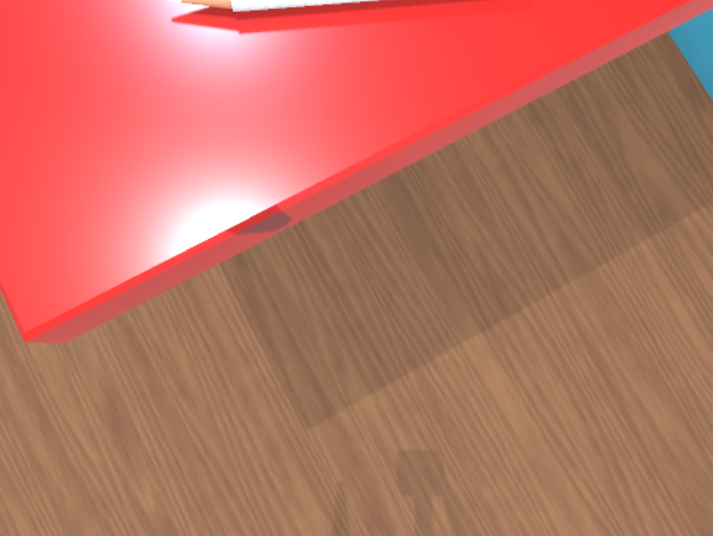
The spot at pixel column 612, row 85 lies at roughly 44.5 inches from the camera.
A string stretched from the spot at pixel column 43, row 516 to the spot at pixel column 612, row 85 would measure 51.6 inches.
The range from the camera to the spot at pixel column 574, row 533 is 39.5 inches.
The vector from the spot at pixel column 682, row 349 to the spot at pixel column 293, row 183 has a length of 43.6 inches.
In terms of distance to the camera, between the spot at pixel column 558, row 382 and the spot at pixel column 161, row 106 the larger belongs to the spot at pixel column 558, row 382.
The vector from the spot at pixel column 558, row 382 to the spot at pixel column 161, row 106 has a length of 39.5 inches.
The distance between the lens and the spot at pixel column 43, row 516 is 36.7 inches.
